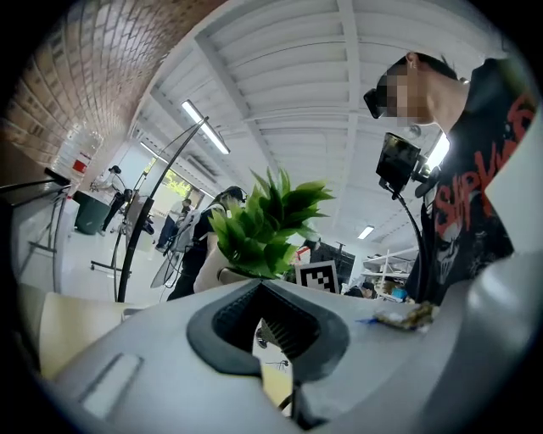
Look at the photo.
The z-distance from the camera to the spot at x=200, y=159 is 387 cm.
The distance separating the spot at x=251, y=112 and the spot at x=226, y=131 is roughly 86 cm.
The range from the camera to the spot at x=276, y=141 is 216 cm.
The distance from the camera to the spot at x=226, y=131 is 230 cm.
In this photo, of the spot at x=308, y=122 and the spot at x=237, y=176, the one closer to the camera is the spot at x=308, y=122.
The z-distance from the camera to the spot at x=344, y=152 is 178 cm.
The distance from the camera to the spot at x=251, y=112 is 171 cm.
